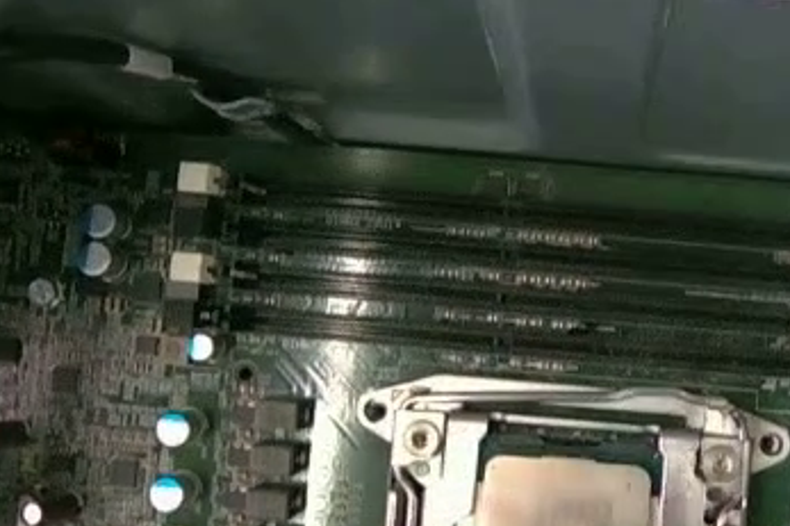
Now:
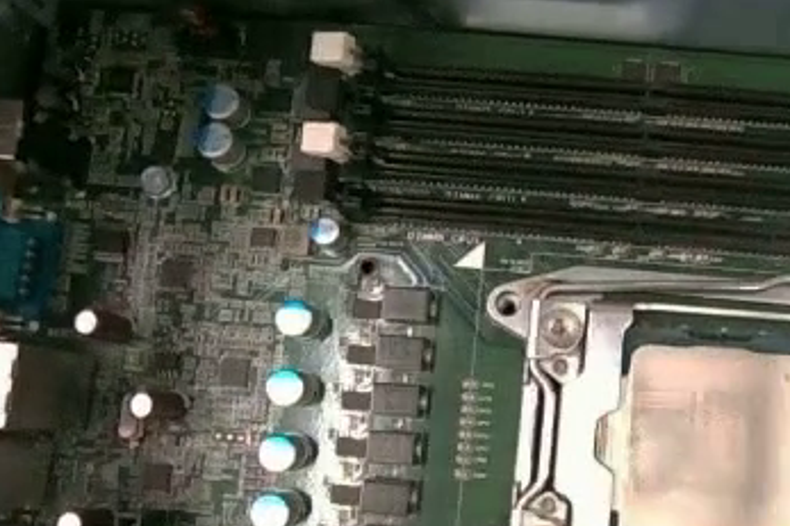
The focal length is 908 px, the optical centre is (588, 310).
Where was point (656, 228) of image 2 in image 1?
[516, 338]
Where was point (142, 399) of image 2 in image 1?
[34, 509]
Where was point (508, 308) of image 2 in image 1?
[376, 414]
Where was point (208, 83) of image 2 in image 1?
[89, 195]
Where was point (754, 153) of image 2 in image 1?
[608, 267]
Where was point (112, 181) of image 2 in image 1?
[2, 290]
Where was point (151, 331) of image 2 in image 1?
[44, 434]
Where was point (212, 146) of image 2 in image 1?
[92, 265]
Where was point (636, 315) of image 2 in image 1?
[491, 425]
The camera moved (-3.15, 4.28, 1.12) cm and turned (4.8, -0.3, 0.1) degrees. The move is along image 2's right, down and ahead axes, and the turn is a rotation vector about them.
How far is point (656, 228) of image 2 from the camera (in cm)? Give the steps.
In image 1: (516, 338)
Lens distortion: small
Without the rotation = (516, 338) rotated by (-4.8, 0.3, -0.1) degrees = (520, 415)
Disparity in y = 415 - 228 = 187 px
Pixels from centre = 415 - 310 = 105 px
Depth = (focal length * move down - pixels from centre * move ahead) / disparity = (908 * 4.28 - 105 * 1.12) / 187 = (3886.24 - 117.6) / 187 = 3768.64 / 187 = 20.2 cm
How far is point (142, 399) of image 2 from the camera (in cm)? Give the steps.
In image 1: (34, 509)
Lens distortion: too large to triangulate
Depth by eye ≈ 18.6 cm
